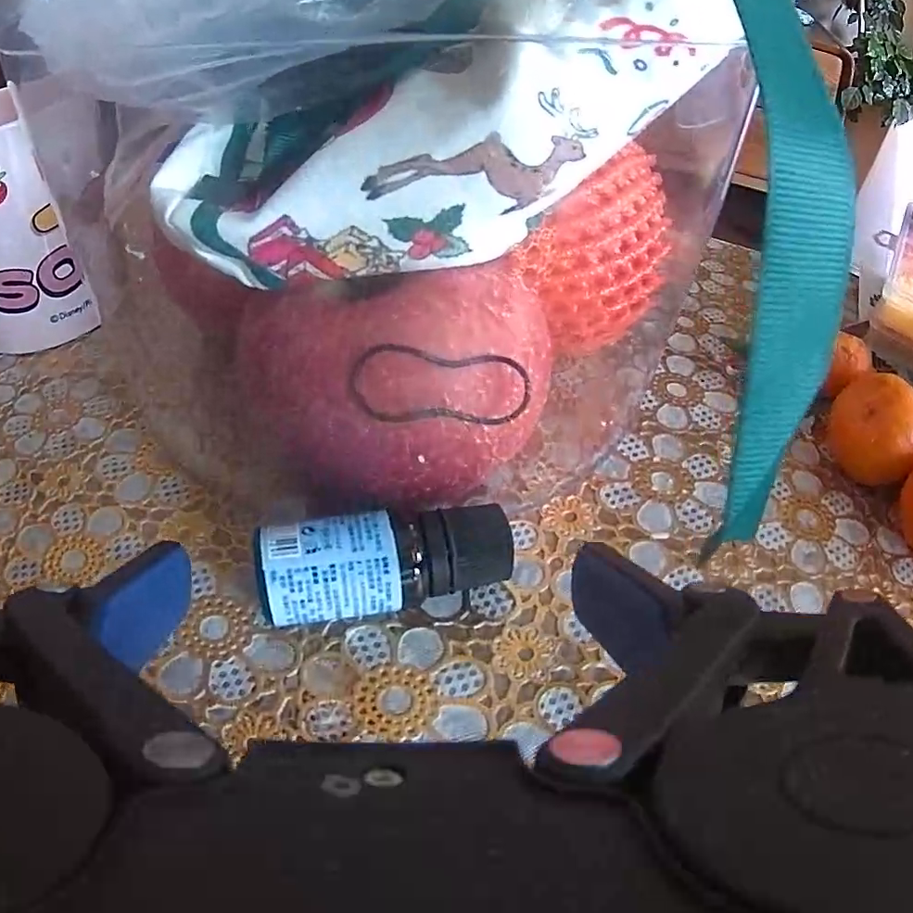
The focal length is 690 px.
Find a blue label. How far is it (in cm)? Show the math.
Position in the image: (377, 565)
Edges: (264, 578), (399, 560)
Size in pixels = √((399 − 264)² + (578 − 560)²) = 136 px
Real size ≈ 3.0 cm
Depth = focal length × real size ÷ size in pixels = 690 × 3.0 ÷ 136 = 15.2 cm
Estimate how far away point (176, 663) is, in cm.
15.3
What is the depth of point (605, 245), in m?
0.15
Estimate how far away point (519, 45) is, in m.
0.12
